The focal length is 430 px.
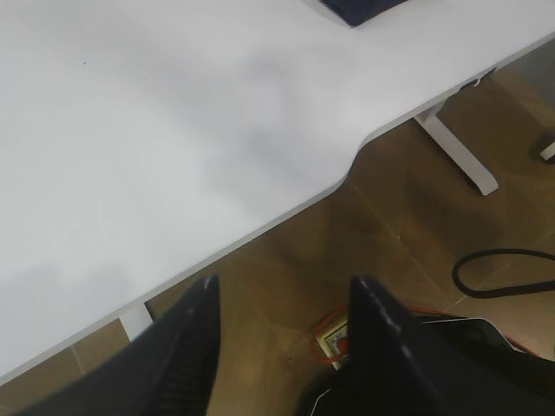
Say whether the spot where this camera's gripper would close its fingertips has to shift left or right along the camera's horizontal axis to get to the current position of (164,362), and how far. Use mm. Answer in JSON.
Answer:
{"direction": "left", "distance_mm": 23}

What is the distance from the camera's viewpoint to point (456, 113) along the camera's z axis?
4.766 feet

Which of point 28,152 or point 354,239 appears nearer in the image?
point 28,152

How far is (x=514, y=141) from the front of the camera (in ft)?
4.624

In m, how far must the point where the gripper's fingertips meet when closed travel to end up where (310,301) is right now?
1.070

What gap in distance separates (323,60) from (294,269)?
0.837 metres

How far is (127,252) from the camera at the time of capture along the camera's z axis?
1.091 ft

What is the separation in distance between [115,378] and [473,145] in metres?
1.494

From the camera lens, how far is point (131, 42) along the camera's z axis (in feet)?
1.404

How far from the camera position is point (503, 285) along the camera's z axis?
3.892ft

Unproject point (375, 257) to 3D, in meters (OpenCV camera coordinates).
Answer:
(0.280, 0.182, 1.215)

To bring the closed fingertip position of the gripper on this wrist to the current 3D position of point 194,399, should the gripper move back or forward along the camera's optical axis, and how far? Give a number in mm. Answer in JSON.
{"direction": "back", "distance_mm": 28}

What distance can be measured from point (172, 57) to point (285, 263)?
855mm

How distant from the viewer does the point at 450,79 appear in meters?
0.428

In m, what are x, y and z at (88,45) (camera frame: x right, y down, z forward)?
(-0.186, -0.146, 0.423)

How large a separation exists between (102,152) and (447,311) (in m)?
1.048

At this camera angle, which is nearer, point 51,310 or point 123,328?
point 51,310

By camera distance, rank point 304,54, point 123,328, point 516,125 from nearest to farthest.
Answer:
point 304,54
point 123,328
point 516,125

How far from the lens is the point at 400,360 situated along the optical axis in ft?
0.254

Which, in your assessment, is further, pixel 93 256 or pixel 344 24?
pixel 344 24

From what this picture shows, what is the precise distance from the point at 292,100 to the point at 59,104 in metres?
0.213

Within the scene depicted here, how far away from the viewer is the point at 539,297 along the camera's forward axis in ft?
3.834

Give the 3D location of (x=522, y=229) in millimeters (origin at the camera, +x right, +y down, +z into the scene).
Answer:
(719, 104, 1265)

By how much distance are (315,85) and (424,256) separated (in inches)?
36.75

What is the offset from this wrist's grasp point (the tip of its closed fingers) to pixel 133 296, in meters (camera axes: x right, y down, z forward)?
(-0.110, 0.041, 0.199)

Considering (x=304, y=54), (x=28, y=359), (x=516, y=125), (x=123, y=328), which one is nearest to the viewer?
(x=28, y=359)

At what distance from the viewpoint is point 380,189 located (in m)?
1.322
